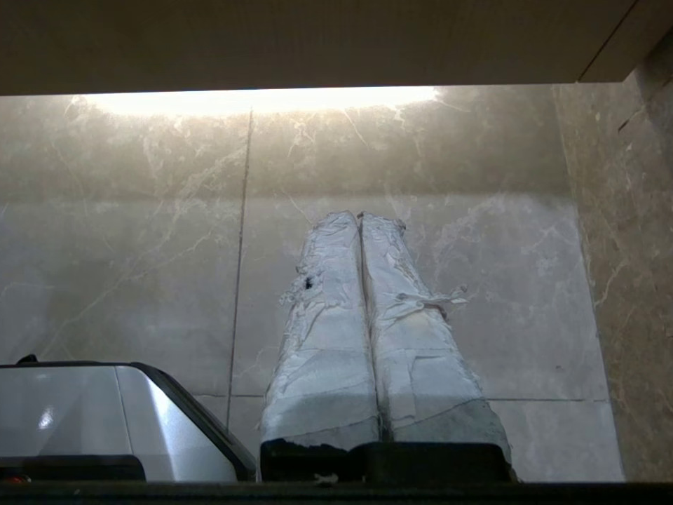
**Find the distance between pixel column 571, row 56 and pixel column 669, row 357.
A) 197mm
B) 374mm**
B

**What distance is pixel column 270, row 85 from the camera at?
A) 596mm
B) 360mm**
A

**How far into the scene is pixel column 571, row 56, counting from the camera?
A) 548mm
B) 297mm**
A

